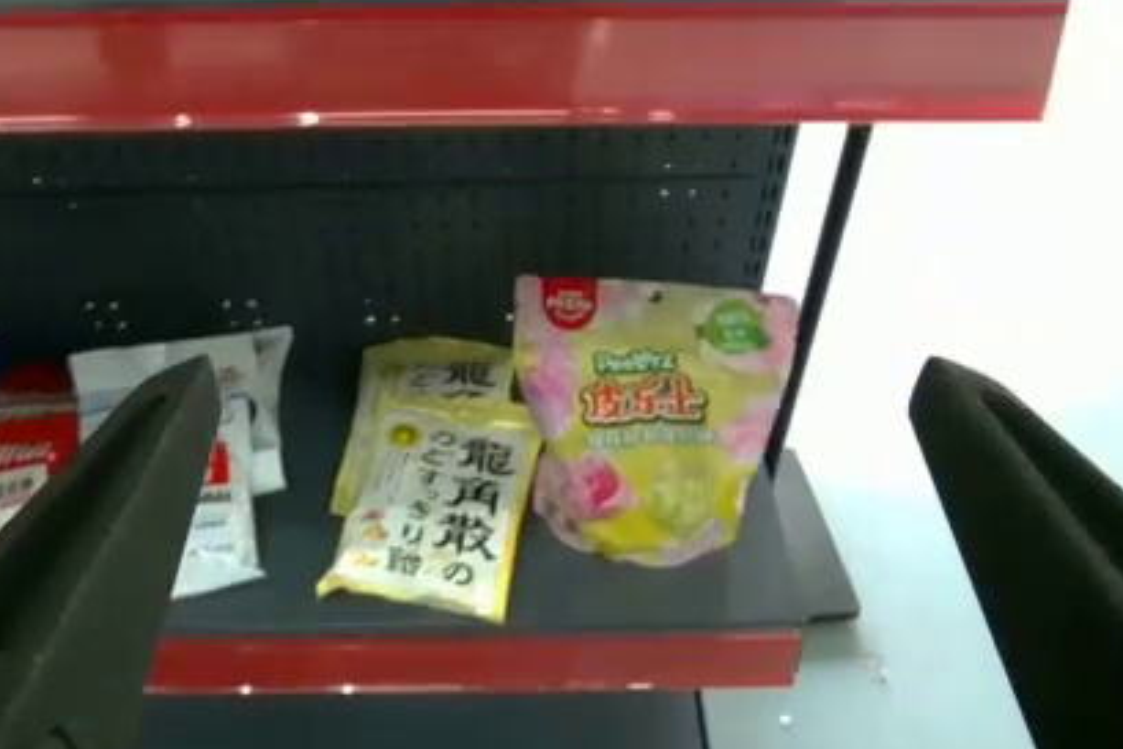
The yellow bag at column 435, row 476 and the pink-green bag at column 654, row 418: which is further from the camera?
yellow bag
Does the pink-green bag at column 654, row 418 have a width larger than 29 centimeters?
no
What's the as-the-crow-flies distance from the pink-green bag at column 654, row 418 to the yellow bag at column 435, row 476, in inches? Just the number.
7.1
